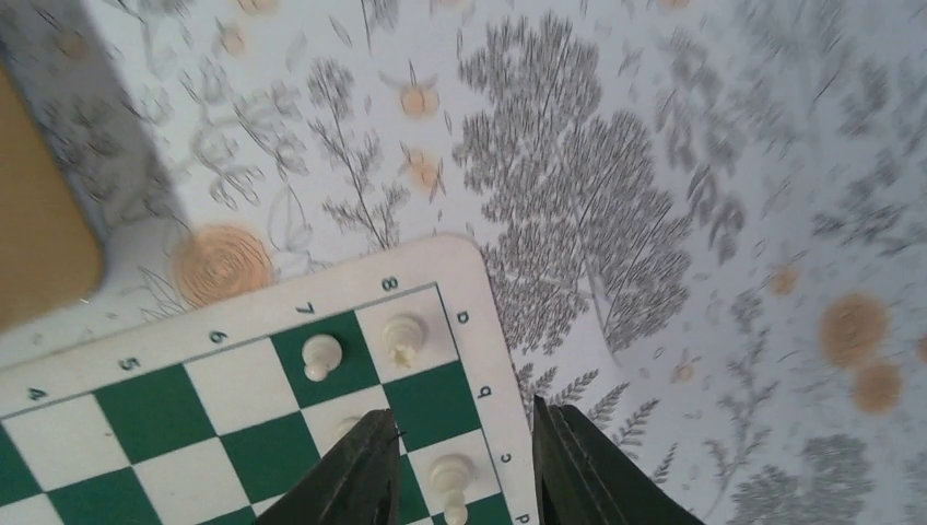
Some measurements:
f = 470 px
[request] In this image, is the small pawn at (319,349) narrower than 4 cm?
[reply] Yes.
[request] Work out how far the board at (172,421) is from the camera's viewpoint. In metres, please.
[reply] 0.198 m.
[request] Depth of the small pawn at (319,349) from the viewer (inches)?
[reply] 7.7 in.
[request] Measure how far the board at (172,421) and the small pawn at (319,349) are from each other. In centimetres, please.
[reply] 7.2 cm.
